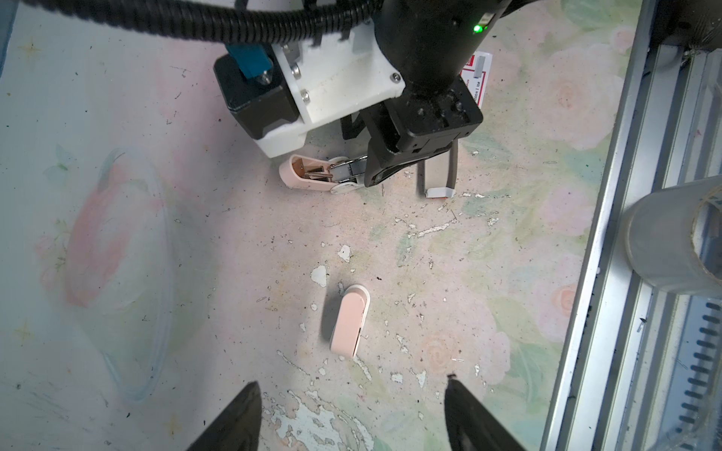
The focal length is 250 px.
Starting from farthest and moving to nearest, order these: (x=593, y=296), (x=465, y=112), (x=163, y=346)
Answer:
(x=163, y=346) > (x=593, y=296) > (x=465, y=112)

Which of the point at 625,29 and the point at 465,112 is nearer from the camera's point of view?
the point at 465,112

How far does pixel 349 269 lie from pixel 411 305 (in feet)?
0.238

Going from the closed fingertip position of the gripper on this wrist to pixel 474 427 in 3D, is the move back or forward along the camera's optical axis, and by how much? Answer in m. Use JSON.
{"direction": "back", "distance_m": 0.025}

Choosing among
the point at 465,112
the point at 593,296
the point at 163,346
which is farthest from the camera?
the point at 163,346

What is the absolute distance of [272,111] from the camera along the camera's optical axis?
120mm

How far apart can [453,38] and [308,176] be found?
167 millimetres

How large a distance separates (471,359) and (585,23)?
1.077 feet

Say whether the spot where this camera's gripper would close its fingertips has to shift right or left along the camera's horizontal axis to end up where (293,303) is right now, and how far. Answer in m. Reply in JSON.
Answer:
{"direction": "left", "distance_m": 0.061}

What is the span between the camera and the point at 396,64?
12.2cm

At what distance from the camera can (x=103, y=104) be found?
0.303 metres

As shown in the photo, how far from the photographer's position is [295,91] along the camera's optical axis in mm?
116

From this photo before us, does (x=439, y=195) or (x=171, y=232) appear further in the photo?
(x=171, y=232)

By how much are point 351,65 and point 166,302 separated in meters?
0.304

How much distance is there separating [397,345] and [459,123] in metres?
0.199

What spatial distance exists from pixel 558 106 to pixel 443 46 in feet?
0.731

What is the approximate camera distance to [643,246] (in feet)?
0.745

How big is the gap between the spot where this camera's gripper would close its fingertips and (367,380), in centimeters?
18.7

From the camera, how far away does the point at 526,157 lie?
0.251 metres

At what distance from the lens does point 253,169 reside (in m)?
0.281

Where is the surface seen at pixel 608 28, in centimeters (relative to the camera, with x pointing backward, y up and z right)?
(-24.7, 19.7, 24.8)

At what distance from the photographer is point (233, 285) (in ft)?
0.920

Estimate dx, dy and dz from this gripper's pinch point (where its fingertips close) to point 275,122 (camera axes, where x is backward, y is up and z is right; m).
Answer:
(-0.031, 0.107, -0.037)

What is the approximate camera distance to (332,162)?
252 mm

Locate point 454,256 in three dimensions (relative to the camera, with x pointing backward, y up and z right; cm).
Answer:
(-25.6, -1.1, 10.4)

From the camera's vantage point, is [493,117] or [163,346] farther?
[163,346]

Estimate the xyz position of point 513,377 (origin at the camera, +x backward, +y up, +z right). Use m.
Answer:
(-0.248, -0.121, 0.159)
